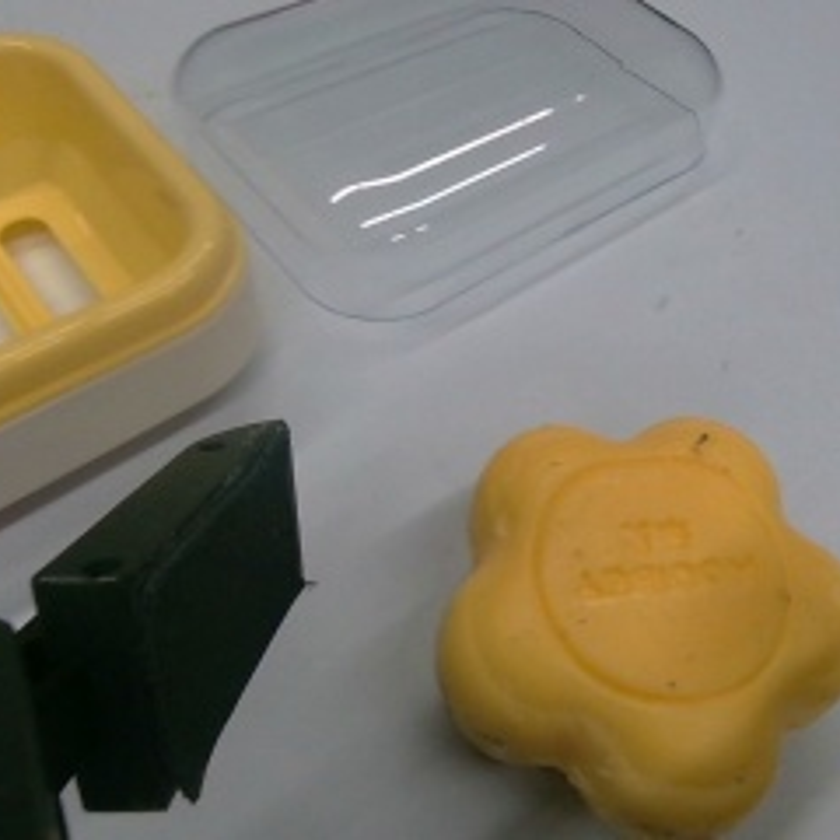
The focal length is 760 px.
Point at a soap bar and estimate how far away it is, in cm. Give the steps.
Pixel: (656, 614)
Edge pixels: (471, 513), (825, 712)
Size in pixels = √((825 − 471)² + (712 − 513)²) = 406 px
Actual size ≈ 6.0 cm
Depth = focal length × actual size ÷ size in pixels = 760 × 6.0 ÷ 406 = 11.2 cm
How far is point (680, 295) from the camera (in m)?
0.185
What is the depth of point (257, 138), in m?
0.204
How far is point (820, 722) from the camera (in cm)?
13.1
